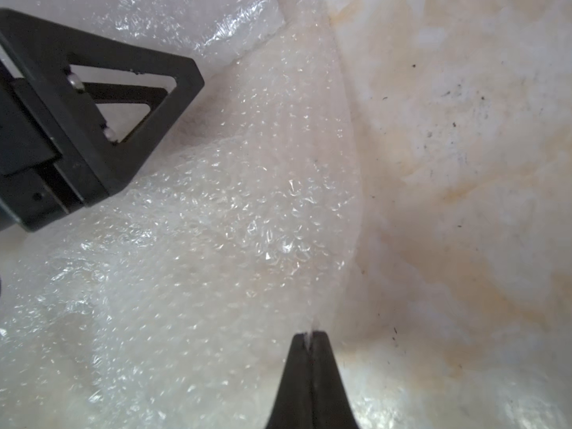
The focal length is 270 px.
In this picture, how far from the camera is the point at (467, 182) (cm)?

12.9 cm from the camera.

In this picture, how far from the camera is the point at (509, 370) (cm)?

11.3 cm from the camera.

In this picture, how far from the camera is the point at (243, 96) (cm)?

19.3 cm from the camera.

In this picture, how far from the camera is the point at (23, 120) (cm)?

10.8 cm from the camera.

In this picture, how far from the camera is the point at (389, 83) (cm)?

15.2 cm from the camera.

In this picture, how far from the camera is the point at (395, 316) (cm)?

13.6 cm from the camera.

